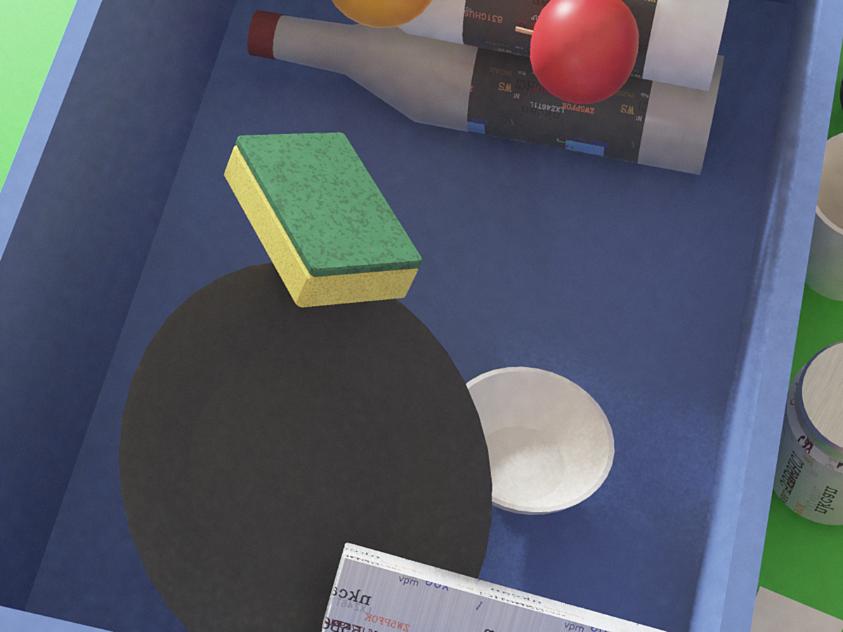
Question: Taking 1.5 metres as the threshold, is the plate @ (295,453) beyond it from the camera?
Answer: No

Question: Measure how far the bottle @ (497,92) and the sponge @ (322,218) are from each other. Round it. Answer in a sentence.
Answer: It comes to 0.22 metres.

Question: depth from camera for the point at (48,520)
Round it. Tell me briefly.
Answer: Maybe 1.01 metres.

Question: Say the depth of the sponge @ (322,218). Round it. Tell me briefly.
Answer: Maybe 0.90 metres.

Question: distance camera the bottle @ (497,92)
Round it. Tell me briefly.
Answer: Close to 1.08 metres.

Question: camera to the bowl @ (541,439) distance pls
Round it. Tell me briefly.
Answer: Depth: 1.01 metres.

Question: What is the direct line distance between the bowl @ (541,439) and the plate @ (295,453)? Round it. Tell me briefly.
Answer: Best guess: 0.17 metres.

